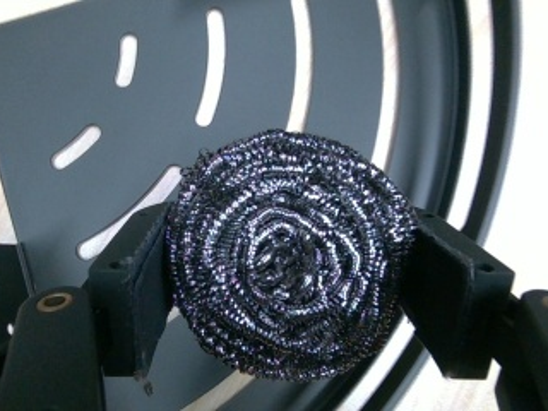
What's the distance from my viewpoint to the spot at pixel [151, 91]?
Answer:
16.5 centimetres
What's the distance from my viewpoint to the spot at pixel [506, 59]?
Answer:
17.1 centimetres
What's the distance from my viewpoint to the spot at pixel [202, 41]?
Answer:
17.0 centimetres
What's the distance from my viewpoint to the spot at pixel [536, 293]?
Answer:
7.1 centimetres
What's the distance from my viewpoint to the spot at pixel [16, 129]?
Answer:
15.7 centimetres
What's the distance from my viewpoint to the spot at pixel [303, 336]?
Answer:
8.2 centimetres
